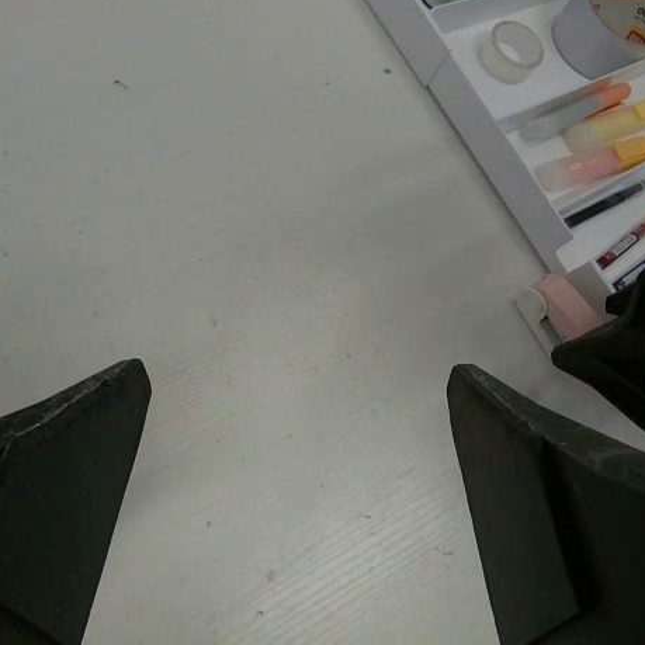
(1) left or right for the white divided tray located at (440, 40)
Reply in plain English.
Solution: From the hand's current position, the white divided tray located at (440, 40) is to the right.
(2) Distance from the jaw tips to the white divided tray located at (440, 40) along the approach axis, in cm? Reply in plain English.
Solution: The approach-axis offset between the TCP and the white divided tray located at (440, 40) is 33 cm.
